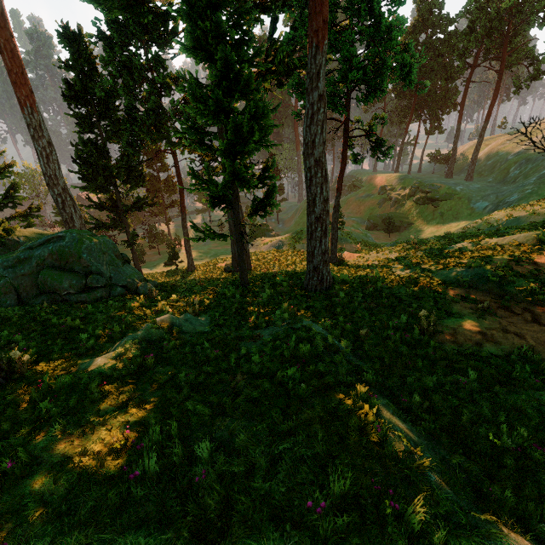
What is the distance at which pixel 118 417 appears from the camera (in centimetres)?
440

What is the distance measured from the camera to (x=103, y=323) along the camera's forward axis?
9789 mm

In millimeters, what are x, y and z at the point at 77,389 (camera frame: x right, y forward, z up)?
(-3684, 5137, -2207)

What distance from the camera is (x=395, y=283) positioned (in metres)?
12.0

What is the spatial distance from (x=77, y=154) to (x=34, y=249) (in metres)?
17.2

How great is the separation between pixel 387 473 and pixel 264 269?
79.6 feet

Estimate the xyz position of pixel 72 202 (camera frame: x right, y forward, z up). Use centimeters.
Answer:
(-1720, 2347, 605)

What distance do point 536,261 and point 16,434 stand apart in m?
16.8

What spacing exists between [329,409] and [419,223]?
46.7 meters

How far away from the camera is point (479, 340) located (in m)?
7.44

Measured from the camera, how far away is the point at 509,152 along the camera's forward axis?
49.1m

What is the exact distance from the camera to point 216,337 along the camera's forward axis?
7.66m

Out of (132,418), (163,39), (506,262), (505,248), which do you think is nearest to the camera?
(132,418)

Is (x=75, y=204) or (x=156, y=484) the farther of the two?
(x=75, y=204)

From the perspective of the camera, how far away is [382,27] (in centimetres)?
1538

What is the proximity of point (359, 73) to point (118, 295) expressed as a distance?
18.1 meters

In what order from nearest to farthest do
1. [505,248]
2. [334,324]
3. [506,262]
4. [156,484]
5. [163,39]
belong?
1. [156,484]
2. [334,324]
3. [506,262]
4. [505,248]
5. [163,39]

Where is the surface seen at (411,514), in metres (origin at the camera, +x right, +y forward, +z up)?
(1.29, 2.52, -2.24)

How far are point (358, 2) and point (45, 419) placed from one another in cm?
2169

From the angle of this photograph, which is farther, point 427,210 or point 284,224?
point 284,224

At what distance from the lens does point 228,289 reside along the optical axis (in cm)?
1447

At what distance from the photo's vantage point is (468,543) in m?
2.48

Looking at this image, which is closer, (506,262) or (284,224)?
(506,262)
